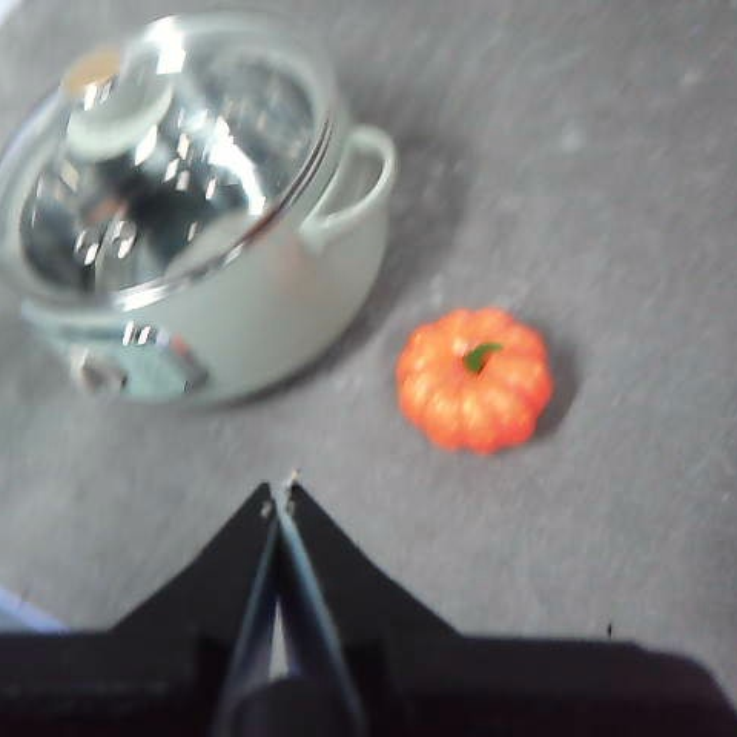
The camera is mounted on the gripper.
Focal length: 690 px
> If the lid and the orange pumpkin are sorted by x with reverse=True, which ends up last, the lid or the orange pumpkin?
The lid.
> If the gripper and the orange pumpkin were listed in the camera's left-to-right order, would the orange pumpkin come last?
Yes.
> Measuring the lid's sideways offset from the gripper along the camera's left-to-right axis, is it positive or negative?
Negative.
